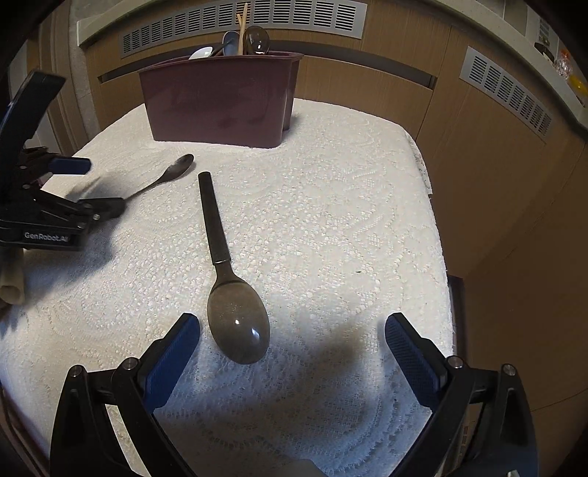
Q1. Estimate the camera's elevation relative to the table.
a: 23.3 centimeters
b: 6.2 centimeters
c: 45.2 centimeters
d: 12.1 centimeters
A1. d

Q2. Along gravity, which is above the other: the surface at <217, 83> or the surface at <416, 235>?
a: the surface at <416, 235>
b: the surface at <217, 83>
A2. b

